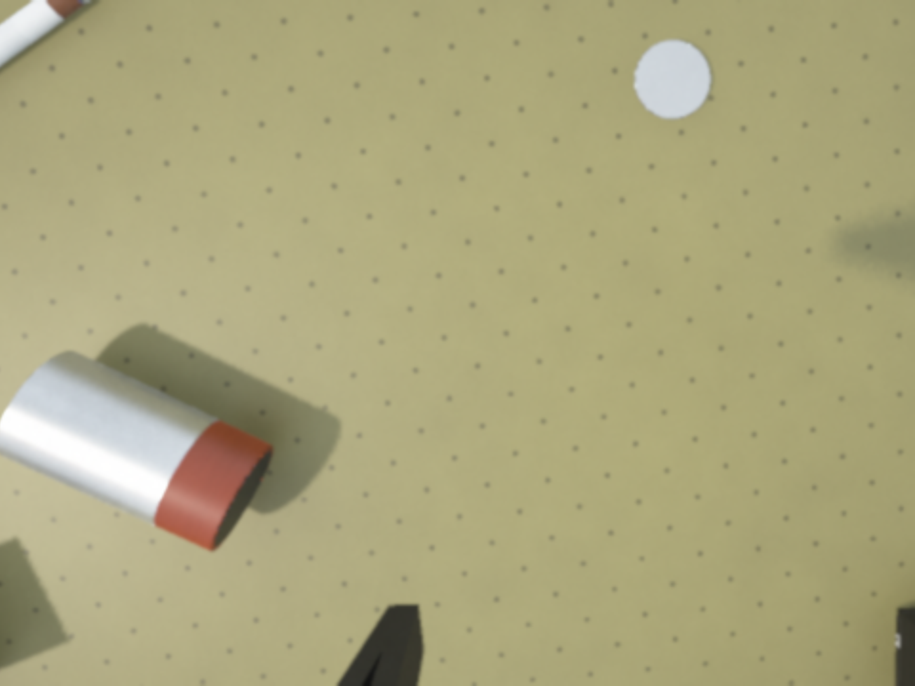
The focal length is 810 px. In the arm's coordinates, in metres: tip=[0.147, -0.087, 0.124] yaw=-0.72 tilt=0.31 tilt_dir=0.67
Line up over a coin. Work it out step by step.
Coin: pixel (671, 79)
Where the gripper would land: (608, 392)
Error right in the image ≈ 0.020 m
Error up in the image ≈ 0.094 m
Image right, in the arm's axes = (cos(yaw), sin(yaw)) = (cos(-0.72), sin(-0.72)) = (0.752, -0.659)
Image up, in the arm's axes = (-sin(yaw), cos(yaw)) = (0.659, 0.752)
Move = error right × image right + error up × image up = 0.020 × (0.752, -0.659) + 0.094 × (0.659, 0.752) = (0.077, 0.058) m
Target = tip + move = (0.147, -0.087) + (0.077, 0.058) = (0.224, -0.029) m
Length of the move = √(0.077² + 0.058²) = 0.096 m
Lined up before the move (within 0.02 m)? 0.096 ≥ 0.02, so no
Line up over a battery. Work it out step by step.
Battery: pixel (134, 448)
Where the gripper would land: (608, 392)
Error right in the image ≈ -0.127 m
Error up in the image ≈ -0.005 m
Image right, in the arm's axes = (cos(yaw), sin(yaw)) = (cos(-0.72), sin(-0.72)) = (0.752, -0.659)
Image up, in the arm's axes = (-sin(yaw), cos(yaw)) = (0.659, 0.752)
Move = error right × image right + error up × image up = -0.127 × (0.752, -0.659) + (-0.005) × (0.659, 0.752) = (-0.099, 0.080) m
Target = tip + move = (0.147, -0.087) + (-0.099, 0.080) = (0.048, -0.007) m
Length of the move = √((-0.099)² + 0.080²) = 0.127 m
Lined up before the move (within 0.02 m)? 0.127 ≥ 0.02, so no
